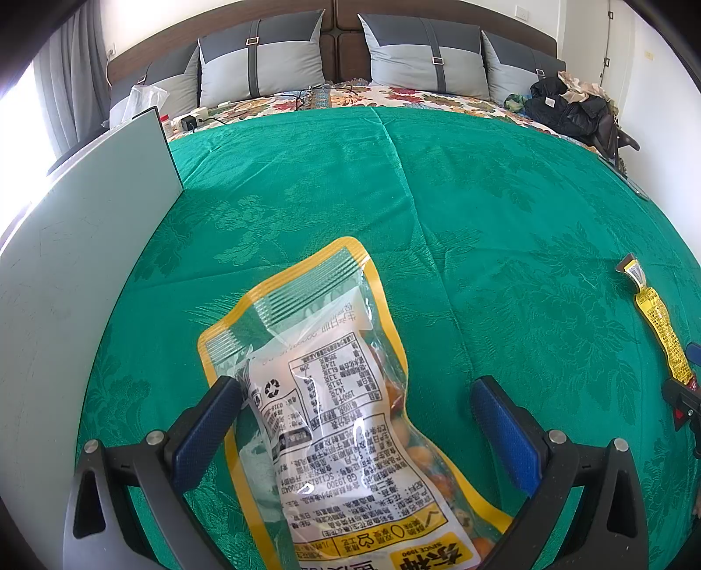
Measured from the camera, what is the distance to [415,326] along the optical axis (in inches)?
5.15

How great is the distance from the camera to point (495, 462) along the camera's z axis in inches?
3.51

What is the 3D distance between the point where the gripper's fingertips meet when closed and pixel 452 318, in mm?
58

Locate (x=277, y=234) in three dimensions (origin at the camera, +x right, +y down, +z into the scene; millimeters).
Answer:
(-52, -46, 175)

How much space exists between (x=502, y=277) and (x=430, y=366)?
80mm

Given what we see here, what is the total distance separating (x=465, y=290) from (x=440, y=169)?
152mm

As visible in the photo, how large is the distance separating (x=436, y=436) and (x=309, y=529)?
6.5 cm

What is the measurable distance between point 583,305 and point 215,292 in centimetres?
24.2

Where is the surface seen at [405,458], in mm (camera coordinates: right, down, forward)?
(16, 47, 70)

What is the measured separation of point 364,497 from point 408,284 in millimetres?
110

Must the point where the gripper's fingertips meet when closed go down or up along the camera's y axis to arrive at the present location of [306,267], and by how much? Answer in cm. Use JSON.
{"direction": "up", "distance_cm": 4.9}

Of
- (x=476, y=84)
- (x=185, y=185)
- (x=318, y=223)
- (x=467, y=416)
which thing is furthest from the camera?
(x=476, y=84)

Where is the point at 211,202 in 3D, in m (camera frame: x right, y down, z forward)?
(-0.127, -0.089, 0.207)

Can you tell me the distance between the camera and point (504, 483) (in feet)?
0.27

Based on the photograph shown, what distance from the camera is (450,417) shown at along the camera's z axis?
0.10 metres

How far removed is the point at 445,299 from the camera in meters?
0.14

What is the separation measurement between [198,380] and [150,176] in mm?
191

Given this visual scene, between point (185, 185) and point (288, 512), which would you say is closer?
point (288, 512)

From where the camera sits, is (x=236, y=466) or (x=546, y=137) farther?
(x=546, y=137)

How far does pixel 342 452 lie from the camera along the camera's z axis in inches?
2.86

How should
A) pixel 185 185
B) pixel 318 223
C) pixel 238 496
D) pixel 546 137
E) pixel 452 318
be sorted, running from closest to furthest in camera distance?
1. pixel 238 496
2. pixel 452 318
3. pixel 318 223
4. pixel 185 185
5. pixel 546 137

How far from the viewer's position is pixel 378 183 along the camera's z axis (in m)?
0.21

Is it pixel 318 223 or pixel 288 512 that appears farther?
pixel 318 223

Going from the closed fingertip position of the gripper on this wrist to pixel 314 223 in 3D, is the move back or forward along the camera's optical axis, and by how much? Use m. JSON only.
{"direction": "forward", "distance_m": 0.050}

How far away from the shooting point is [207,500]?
0.08m

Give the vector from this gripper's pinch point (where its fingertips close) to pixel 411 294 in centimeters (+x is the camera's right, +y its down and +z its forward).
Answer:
(3.1, -3.8, 1.2)

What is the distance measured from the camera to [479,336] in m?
0.13
